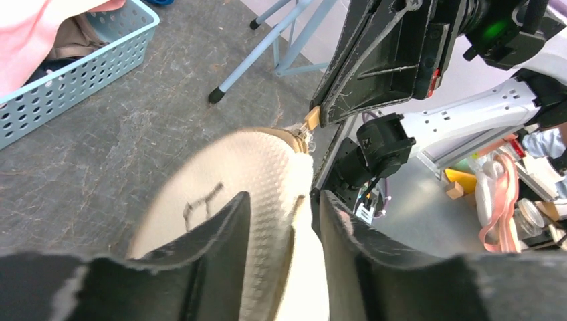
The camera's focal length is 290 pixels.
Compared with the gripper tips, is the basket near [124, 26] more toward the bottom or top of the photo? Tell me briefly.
The basket near [124, 26] is nearer the top of the photo than the gripper tips.

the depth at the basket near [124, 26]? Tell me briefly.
The basket sits about 41.0 centimeters away.

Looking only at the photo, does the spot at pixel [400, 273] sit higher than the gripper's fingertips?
No.

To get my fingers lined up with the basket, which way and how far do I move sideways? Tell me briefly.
Maybe 23.0 centimeters to the left.

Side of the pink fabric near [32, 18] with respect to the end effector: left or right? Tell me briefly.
I'm going with left.

